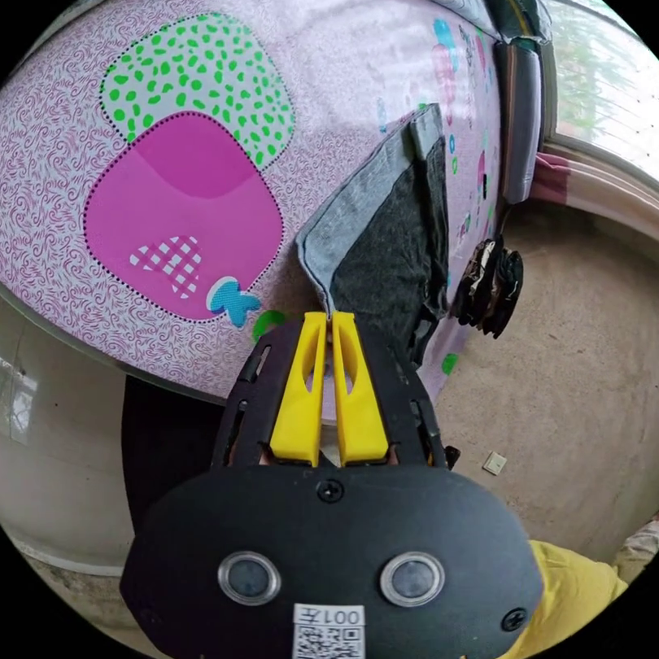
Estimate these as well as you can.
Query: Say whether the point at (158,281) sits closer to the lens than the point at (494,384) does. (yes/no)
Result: yes
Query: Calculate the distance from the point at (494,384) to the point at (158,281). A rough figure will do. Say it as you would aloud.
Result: one hundred thirty-six centimetres
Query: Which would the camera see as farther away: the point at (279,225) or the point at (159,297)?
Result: the point at (279,225)
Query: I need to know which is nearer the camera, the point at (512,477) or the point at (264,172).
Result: the point at (264,172)
